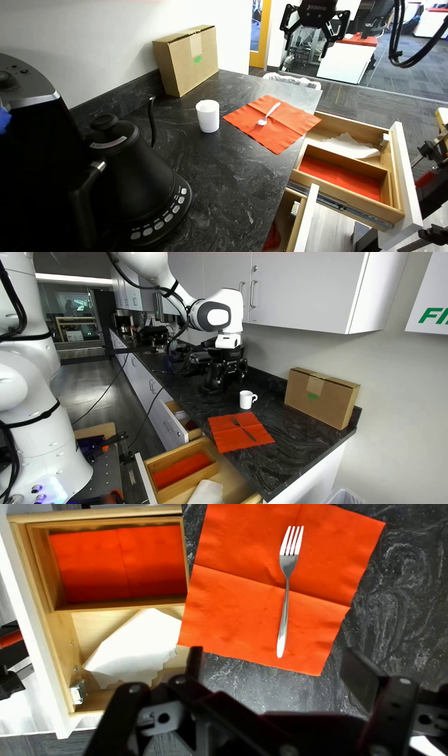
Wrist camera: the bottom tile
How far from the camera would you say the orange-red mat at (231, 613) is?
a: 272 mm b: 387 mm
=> b
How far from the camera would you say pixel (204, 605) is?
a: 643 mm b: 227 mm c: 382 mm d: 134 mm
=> c
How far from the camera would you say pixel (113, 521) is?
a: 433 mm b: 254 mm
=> a
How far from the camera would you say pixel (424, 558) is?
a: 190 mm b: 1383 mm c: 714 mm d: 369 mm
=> d
